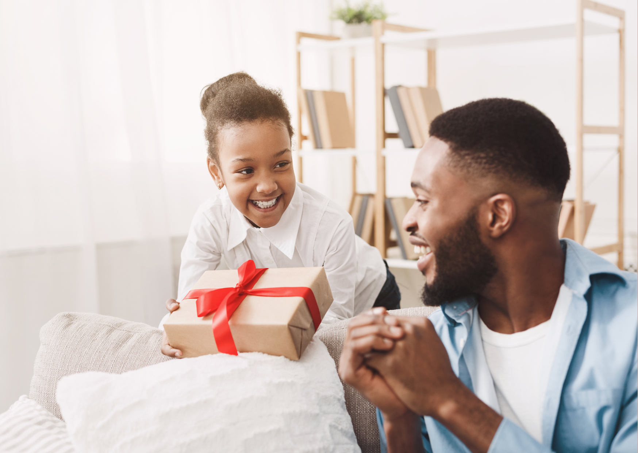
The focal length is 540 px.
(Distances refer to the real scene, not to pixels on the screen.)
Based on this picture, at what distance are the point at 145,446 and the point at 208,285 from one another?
0.34 m

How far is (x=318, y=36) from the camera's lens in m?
2.76

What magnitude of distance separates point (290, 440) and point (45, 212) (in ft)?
4.63

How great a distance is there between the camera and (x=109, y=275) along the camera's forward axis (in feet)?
6.69

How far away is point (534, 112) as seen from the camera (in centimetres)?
76

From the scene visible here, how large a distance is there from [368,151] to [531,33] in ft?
2.74

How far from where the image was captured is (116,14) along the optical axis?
200cm

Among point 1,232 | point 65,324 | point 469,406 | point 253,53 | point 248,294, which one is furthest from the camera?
point 253,53

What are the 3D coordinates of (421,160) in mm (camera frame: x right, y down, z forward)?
(154, -99, 817)

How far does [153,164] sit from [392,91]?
1087mm

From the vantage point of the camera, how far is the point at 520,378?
2.57 ft

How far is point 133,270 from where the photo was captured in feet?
6.91

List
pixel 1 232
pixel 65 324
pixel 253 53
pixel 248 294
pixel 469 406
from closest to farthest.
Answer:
pixel 469 406 → pixel 248 294 → pixel 65 324 → pixel 1 232 → pixel 253 53

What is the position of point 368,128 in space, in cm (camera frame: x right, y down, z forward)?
(28, -57, 313)

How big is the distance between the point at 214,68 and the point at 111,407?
1.86 m

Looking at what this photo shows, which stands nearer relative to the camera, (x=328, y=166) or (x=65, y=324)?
(x=65, y=324)

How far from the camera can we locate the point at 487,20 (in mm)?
2639

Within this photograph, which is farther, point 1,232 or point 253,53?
point 253,53

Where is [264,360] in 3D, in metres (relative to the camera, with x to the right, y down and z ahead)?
(-0.09, 0.22, 0.89)

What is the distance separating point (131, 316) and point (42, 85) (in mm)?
890

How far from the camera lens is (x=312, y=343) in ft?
3.25

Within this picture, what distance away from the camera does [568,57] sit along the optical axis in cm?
244

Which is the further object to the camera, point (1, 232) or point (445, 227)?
point (1, 232)
